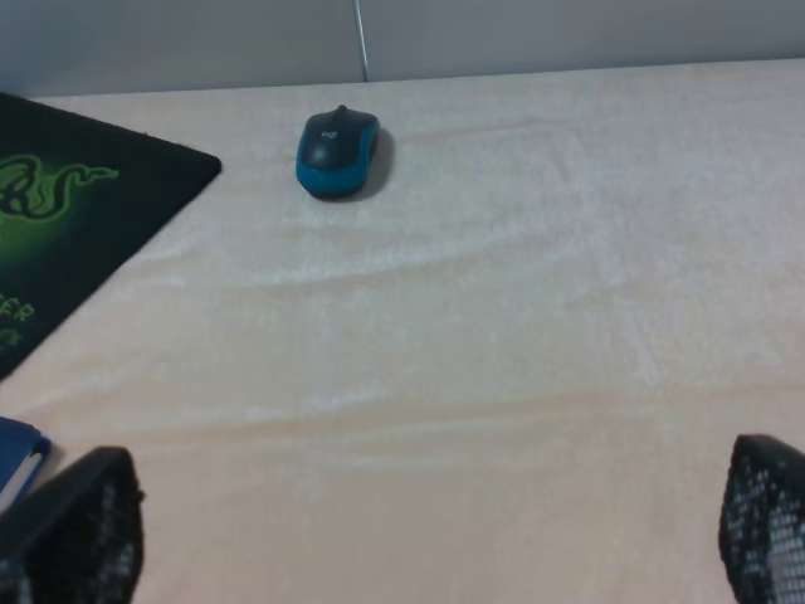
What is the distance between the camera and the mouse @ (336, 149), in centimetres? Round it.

I'd estimate 55cm.

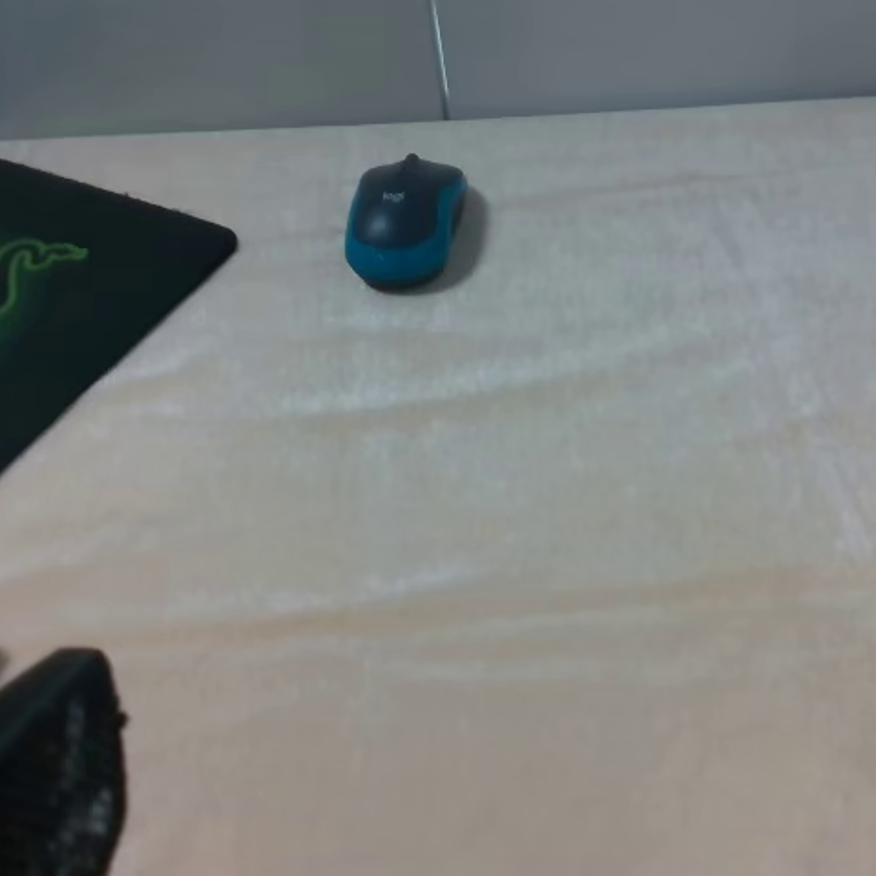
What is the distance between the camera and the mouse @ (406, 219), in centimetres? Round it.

I'd estimate 55cm.

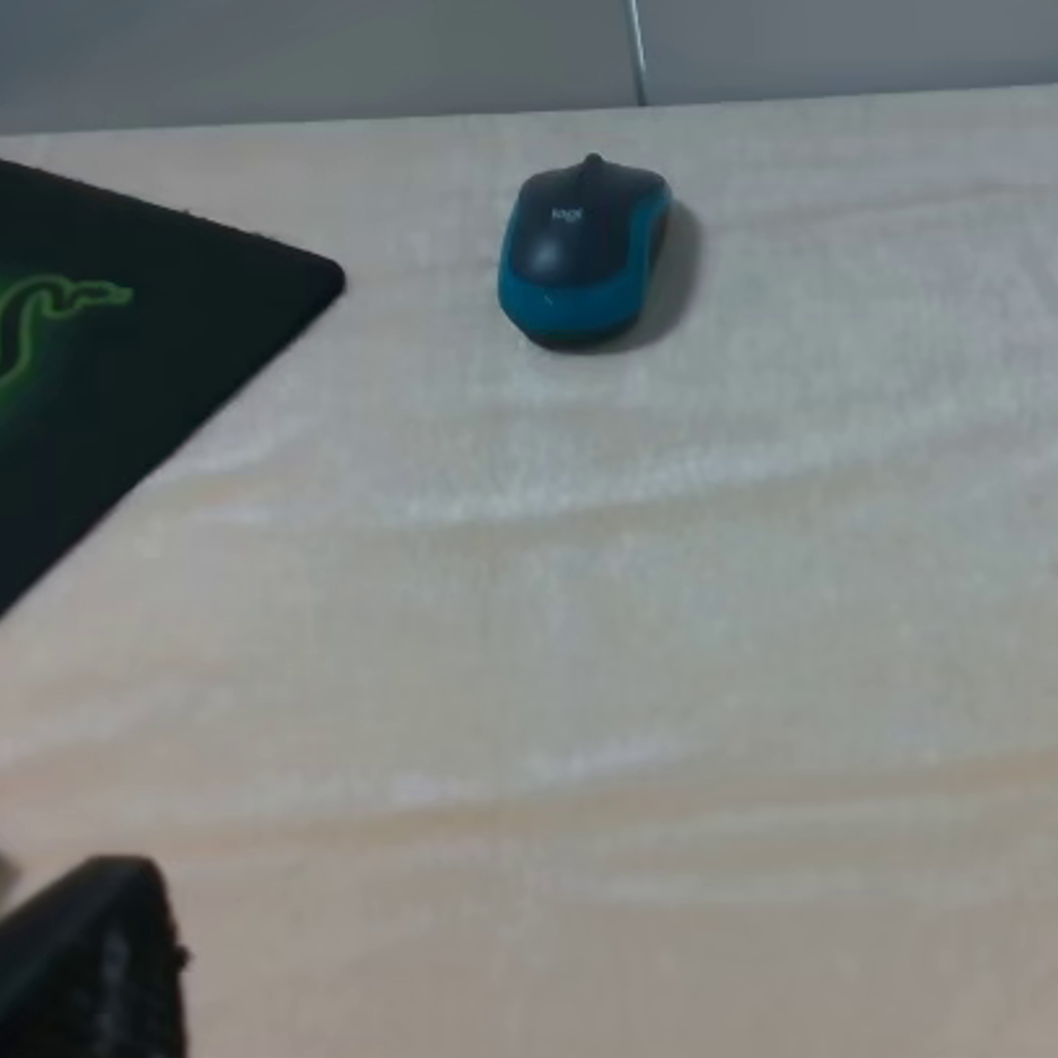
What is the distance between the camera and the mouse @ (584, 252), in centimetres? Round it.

I'd estimate 55cm.

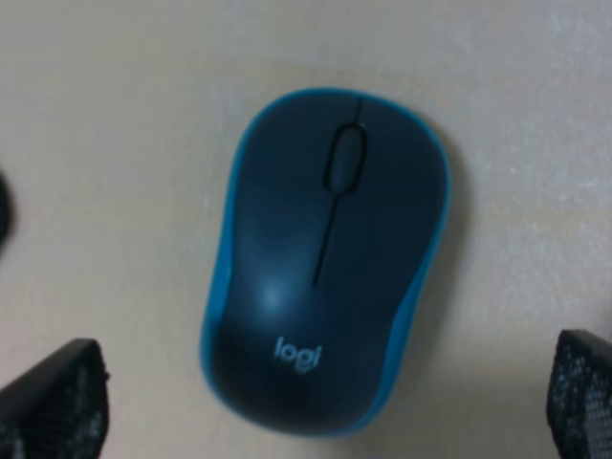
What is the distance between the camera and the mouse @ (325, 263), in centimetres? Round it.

I'd estimate 15cm.

